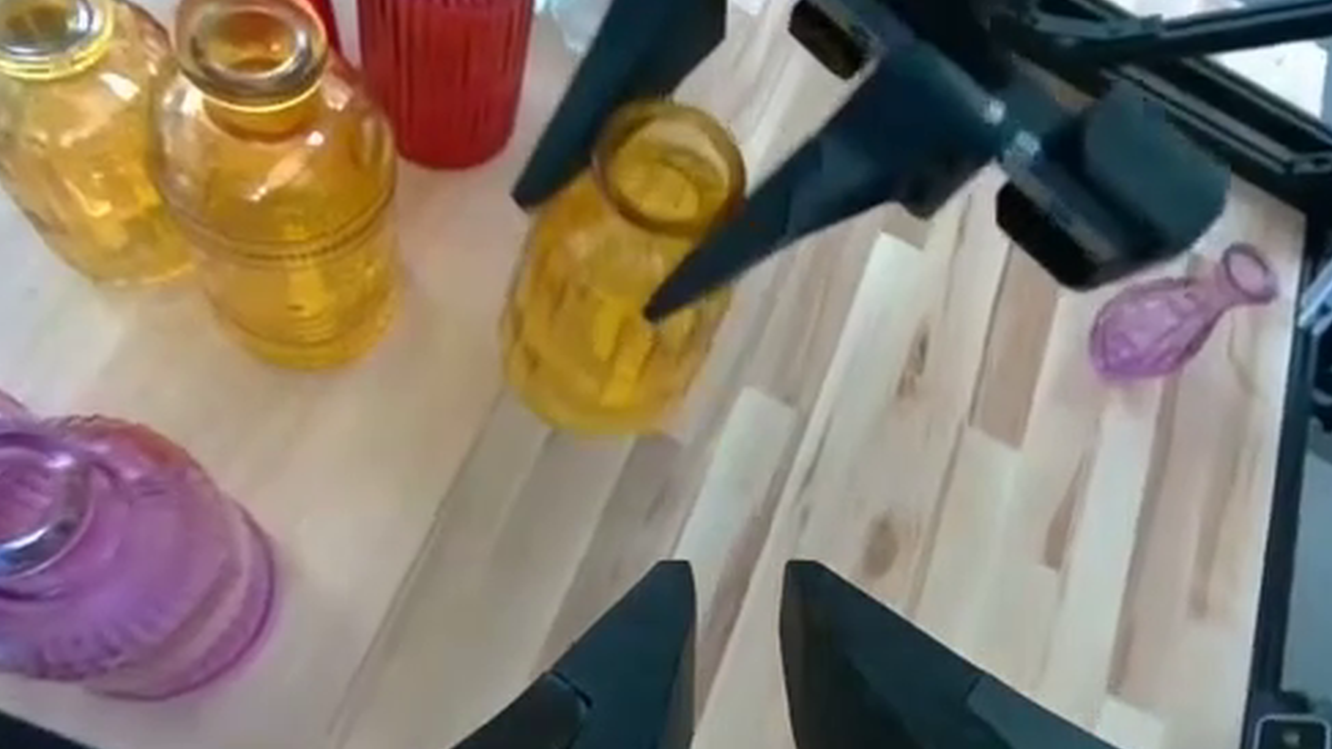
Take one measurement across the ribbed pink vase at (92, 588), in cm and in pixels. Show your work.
True size ≈ 6.3 cm
Endpoints: (92, 419), (92, 690)
Size in pixels = 690 - 419 = 271 px
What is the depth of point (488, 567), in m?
0.45
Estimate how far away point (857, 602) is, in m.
0.09
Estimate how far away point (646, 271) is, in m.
0.20
